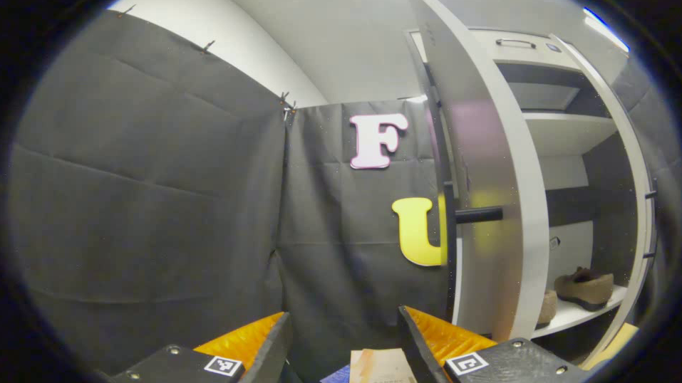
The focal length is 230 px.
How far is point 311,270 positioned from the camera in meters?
1.054

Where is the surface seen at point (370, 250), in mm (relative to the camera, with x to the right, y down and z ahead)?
(133, 301, 993)

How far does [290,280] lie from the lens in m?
1.074

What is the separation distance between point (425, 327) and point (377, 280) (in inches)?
36.08

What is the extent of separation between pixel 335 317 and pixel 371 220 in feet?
1.915

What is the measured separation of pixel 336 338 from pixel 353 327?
0.127 metres

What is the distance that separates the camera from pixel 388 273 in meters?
0.940

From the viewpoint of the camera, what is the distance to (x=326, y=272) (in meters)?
1.029

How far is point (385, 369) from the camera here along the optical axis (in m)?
0.557

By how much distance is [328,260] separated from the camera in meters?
1.040

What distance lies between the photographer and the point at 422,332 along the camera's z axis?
10.6 centimetres

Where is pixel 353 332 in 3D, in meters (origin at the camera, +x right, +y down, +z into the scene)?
(0.062, 0.788, 0.922)

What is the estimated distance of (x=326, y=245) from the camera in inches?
41.83

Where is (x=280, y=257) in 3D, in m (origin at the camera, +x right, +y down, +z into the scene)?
(-0.317, 0.390, 1.118)

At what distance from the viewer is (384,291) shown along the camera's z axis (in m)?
0.925

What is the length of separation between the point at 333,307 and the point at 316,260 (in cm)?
28.0
